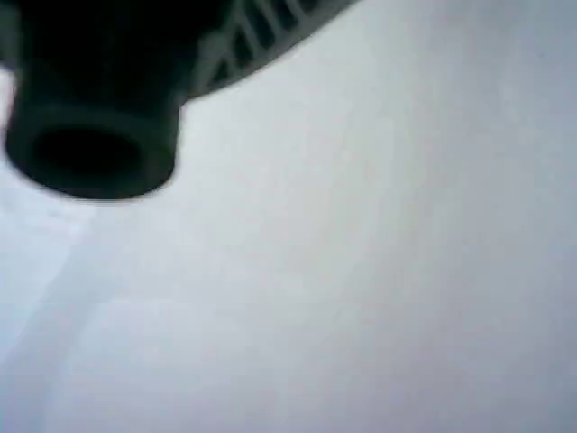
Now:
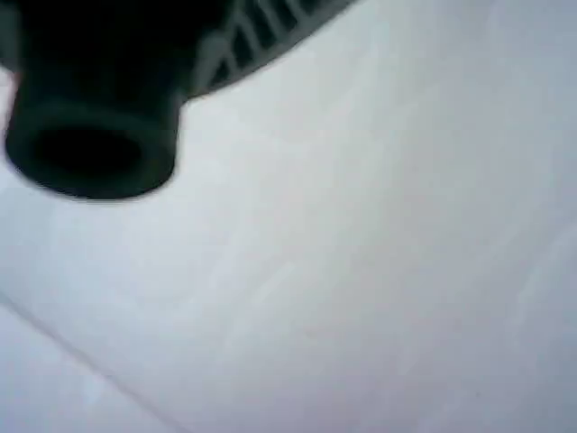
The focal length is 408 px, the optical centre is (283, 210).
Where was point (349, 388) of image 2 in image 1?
[351, 366]
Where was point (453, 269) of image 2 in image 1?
[476, 232]
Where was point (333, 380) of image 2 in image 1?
[333, 359]
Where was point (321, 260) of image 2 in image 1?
[316, 229]
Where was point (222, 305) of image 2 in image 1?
[203, 285]
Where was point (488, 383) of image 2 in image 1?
[510, 357]
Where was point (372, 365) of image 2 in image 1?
[377, 342]
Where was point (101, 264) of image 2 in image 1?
[60, 246]
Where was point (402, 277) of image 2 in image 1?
[413, 245]
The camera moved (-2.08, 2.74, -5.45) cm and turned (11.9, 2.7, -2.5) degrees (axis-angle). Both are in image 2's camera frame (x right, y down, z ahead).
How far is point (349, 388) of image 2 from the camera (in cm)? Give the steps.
Same point in image 1: (351, 366)
Lens distortion: small
Corrected for the turn = (351, 366) rotated by (-11.9, -2.7, 2.5) degrees = (328, 474)
Parallax in y = 474 − 388 = 86 px
Pixels from centre = 474 − 210 = 264 px
Depth = (focal length × move down − pixels from centre × move ahead) ÷ parallax = (408 × 2.74 − 264 × (-5.45)) ÷ 86 = (1117.92 − (-1438.8)) ÷ 86 = 2556.72 ÷ 86 = 29.7 cm
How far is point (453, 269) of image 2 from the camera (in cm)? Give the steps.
Same point in image 1: (476, 232)
Lens distortion: small
Corrected for the turn = (476, 232) rotated by (-11.9, -2.7, 2.5) degrees = (456, 326)
Parallax in y = 326 − 269 = 57 px
Pixels from centre = 326 − 210 = 116 px
Depth = (focal length × move down − pixels from centre × move ahead) ÷ parallax = (408 × 2.74 − 116 × (-5.45)) ÷ 57 = (1117.92 − (-632.2)) ÷ 57 = 1750.12 ÷ 57 = 30.7 cm
